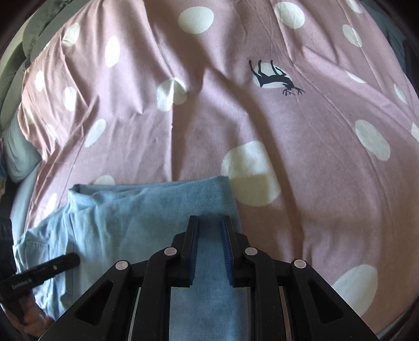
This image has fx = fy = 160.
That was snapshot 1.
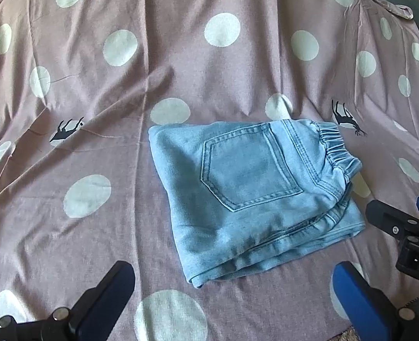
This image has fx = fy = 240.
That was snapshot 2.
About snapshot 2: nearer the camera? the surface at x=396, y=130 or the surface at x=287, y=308 The nearer one is the surface at x=287, y=308.
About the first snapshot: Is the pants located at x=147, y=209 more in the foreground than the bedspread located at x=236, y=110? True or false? true
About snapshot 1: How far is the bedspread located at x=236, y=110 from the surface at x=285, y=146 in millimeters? Somewhere around 78 millimeters.
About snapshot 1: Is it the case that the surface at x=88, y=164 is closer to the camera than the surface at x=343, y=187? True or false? false
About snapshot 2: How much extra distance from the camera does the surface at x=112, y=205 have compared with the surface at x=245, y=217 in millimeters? That's about 42 millimeters.
